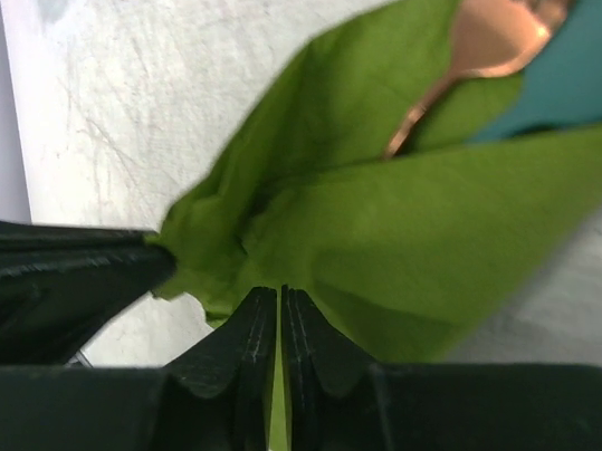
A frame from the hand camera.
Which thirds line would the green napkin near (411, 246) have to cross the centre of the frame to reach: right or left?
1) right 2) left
2

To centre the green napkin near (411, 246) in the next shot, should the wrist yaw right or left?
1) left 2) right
2

